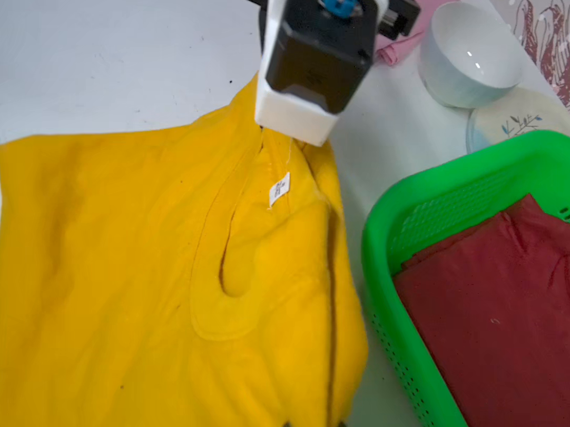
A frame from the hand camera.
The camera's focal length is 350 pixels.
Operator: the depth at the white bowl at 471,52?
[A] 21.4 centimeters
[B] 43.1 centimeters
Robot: B
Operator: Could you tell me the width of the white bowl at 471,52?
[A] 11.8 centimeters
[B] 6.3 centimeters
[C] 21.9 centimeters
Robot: A
